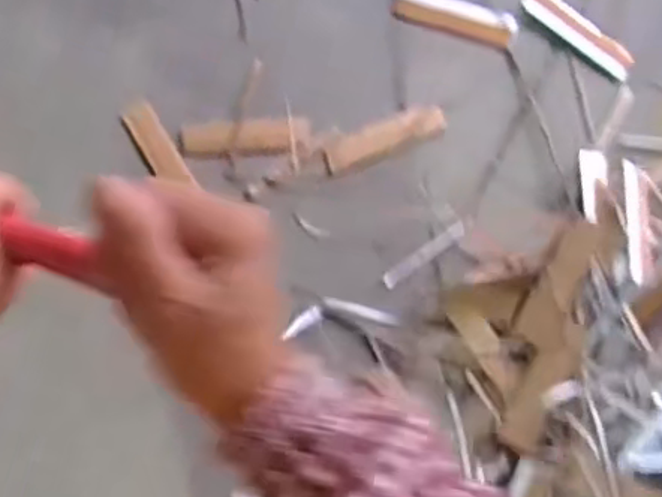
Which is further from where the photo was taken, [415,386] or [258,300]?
[415,386]

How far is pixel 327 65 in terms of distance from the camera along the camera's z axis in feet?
3.876

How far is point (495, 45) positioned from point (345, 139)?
0.839 ft

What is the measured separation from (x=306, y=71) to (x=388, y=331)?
0.376 m

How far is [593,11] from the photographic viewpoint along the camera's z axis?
1258mm

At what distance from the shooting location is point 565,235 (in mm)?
1113

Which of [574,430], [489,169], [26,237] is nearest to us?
[26,237]

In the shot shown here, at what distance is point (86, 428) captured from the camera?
113.2cm

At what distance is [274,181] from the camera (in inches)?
46.01

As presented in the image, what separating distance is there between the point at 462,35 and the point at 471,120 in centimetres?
12.6

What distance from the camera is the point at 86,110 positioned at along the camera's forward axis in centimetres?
111.8

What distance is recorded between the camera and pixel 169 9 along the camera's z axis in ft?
3.845

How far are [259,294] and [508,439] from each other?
0.840 m

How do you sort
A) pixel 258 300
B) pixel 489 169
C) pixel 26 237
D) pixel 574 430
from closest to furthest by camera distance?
pixel 258 300
pixel 26 237
pixel 574 430
pixel 489 169

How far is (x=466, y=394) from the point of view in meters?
1.127

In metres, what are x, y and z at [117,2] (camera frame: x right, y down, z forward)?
(-0.294, -0.339, 1.161)

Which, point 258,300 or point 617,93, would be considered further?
point 617,93

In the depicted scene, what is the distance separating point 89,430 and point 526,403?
56.7cm

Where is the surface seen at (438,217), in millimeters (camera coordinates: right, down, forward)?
(147, -42, 1169)

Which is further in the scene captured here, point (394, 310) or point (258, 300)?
point (394, 310)

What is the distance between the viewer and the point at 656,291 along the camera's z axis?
1.079 metres

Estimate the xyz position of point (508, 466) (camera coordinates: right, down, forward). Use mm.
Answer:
(224, 274, 1093)

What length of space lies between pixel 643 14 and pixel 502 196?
400mm
